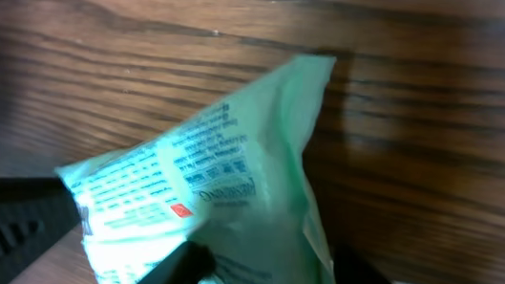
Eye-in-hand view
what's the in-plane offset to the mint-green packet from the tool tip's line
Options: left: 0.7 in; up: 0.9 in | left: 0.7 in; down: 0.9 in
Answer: left: 0.7 in; up: 0.9 in
